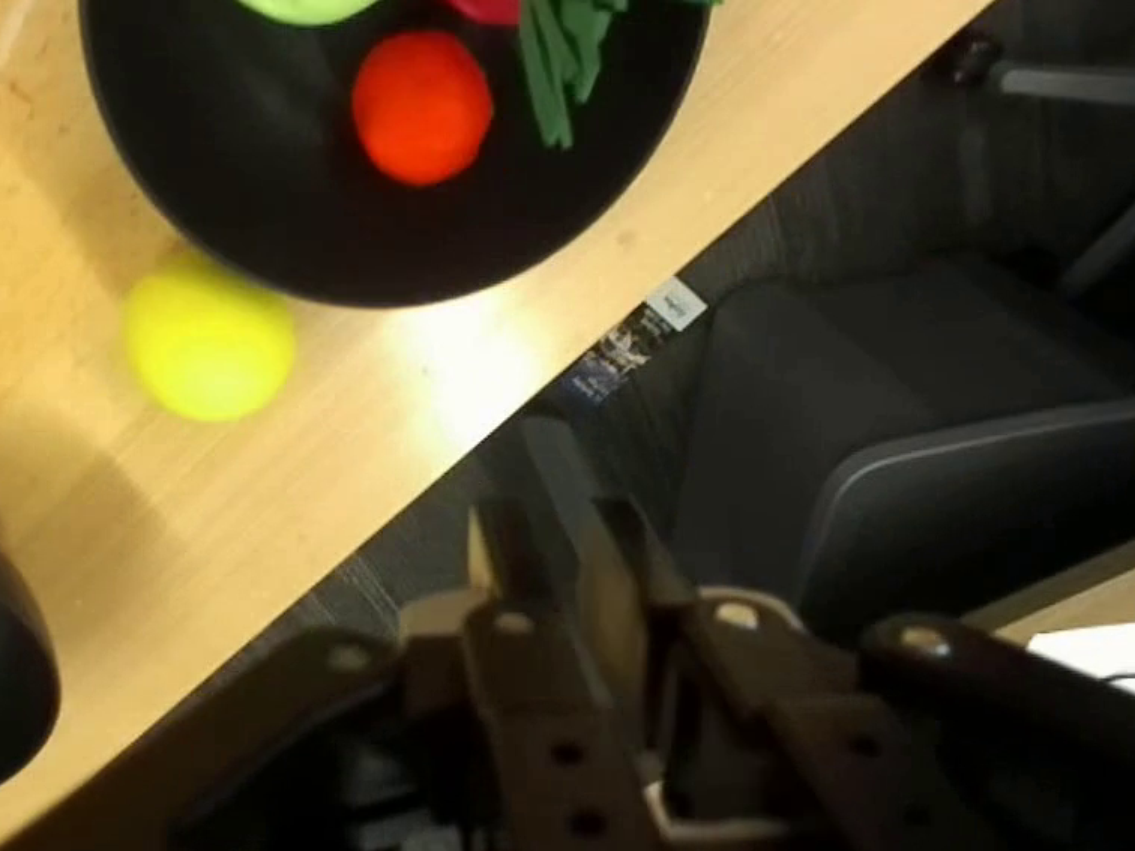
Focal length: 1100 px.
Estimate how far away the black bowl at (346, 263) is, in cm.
32.2
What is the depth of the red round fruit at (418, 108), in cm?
34.0
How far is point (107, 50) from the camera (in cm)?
28.8
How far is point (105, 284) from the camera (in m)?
0.396
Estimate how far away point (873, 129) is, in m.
1.385
